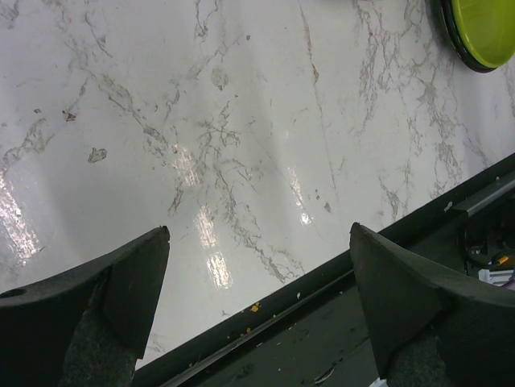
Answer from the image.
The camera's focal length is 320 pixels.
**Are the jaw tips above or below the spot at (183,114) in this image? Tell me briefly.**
In the image, the jaw tips are below the spot at (183,114).

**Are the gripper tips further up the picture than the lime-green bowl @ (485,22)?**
No.

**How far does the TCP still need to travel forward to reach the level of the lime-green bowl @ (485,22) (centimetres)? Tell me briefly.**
Around 28.5 cm forward.

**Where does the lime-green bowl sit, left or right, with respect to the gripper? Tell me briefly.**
The answer is right.

